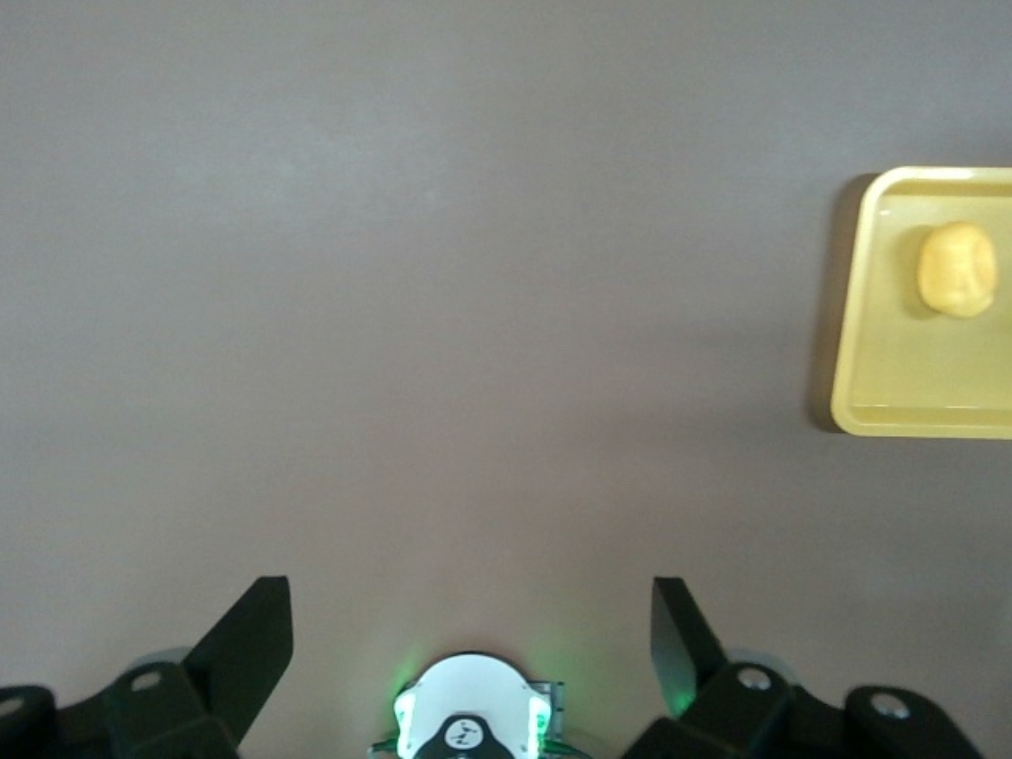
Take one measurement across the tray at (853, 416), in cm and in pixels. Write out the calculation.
Actual size ~ 26.4 cm
Opposite edges: (911, 166), (911, 437)
Apparent size = 437 - 166 = 271 px
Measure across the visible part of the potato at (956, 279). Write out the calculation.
Actual size ~ 8.5 cm
Opposite edges: (956, 223), (956, 317)
Apparent size = 317 - 223 = 94 px
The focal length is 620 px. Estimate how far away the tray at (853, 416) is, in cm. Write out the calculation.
Depth = focal length * actual size / apparent size = 620 * 26.4 / 271 = 60.4 cm
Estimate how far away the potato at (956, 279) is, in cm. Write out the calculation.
Depth = focal length * actual size / apparent size = 620 * 8.5 / 94 = 56.1 cm
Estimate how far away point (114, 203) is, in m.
0.615
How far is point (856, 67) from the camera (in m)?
0.560
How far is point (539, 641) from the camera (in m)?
0.715
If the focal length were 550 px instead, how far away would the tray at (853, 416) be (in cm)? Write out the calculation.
Depth = focal length * actual size / apparent size = 550 * 26.4 / 271 = 53.6 cm
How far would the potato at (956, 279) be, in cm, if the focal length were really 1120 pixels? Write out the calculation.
Depth = focal length * actual size / apparent size = 1120 * 8.5 / 94 = 101.3 cm
